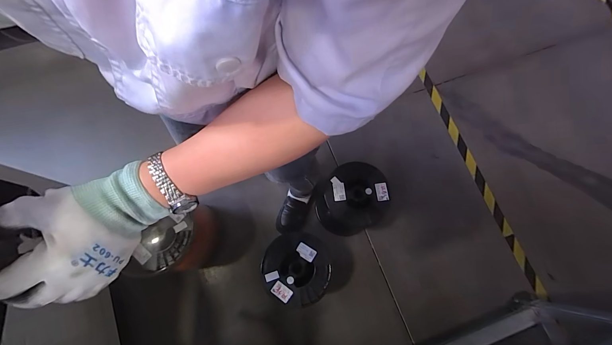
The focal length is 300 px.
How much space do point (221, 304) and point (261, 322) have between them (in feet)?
0.54

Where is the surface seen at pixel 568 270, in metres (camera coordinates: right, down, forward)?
(1.004, 0.375, 1.134)

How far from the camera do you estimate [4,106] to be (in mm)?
1129

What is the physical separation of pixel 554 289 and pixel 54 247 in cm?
154.3

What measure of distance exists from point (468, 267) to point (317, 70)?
123.4 centimetres

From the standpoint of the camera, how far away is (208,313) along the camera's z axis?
43.53 inches

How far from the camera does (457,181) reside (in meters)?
1.28

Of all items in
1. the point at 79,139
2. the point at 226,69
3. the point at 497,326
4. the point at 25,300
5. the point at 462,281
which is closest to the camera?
the point at 226,69

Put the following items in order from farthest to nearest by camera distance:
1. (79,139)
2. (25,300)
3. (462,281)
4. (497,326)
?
(79,139) > (462,281) > (497,326) > (25,300)

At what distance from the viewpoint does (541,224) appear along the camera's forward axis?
120.3 centimetres

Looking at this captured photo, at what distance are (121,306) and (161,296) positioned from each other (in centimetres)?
12.4

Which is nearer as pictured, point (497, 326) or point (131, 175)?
point (131, 175)

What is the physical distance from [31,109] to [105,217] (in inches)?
53.57

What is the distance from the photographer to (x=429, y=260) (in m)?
1.18

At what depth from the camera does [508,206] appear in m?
1.30

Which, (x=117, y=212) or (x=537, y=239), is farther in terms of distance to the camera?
(x=537, y=239)

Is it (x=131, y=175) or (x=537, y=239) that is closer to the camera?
(x=131, y=175)

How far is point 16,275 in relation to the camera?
0.23 metres

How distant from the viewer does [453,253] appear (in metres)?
1.18

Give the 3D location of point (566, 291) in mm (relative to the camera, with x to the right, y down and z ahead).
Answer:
(993, 454, 1130)

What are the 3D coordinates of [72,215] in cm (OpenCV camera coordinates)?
(-19.8, 3.7, 25.1)

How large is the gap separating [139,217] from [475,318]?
122.3 centimetres

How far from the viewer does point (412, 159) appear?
134.0 cm
